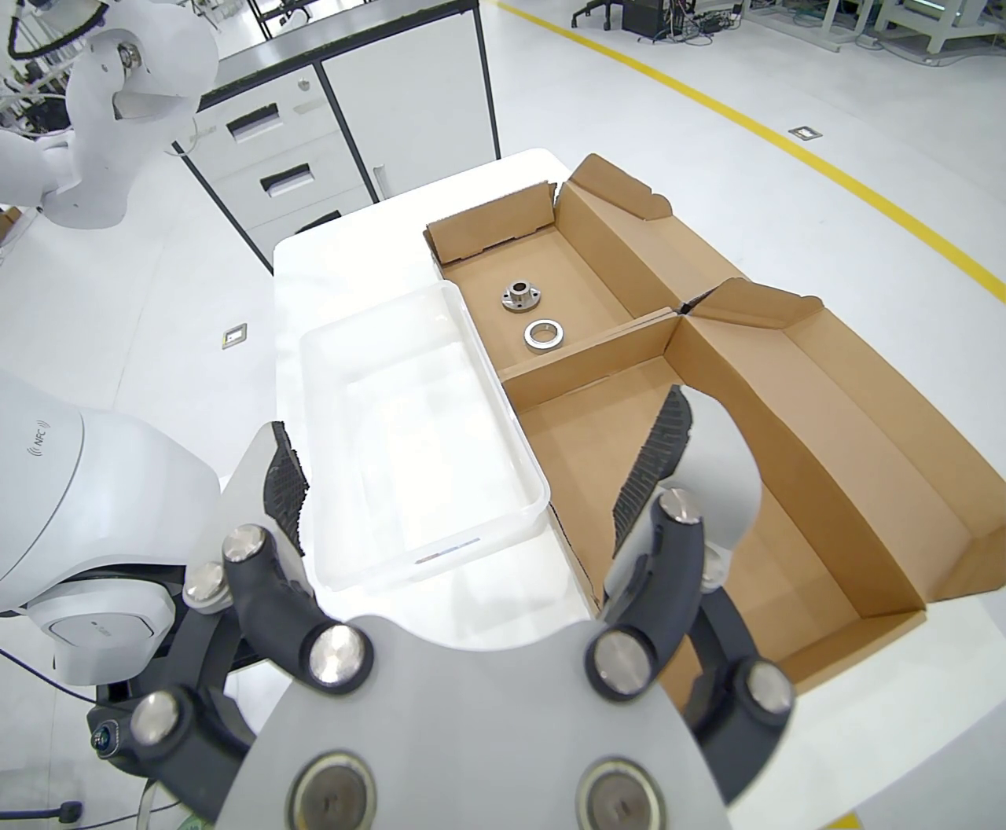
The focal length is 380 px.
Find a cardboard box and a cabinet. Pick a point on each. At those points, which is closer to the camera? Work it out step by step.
Cardboard box: pixel (582, 376), depth: about 43.2 cm
Cabinet: pixel (300, 173), depth: about 94.3 cm
Comparison: 43.2 < 94.3
Closer to the camera: cardboard box
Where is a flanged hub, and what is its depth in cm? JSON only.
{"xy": [519, 299], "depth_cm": 53.0}
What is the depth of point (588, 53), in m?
2.784
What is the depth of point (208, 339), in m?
1.681
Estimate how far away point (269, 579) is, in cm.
7.2
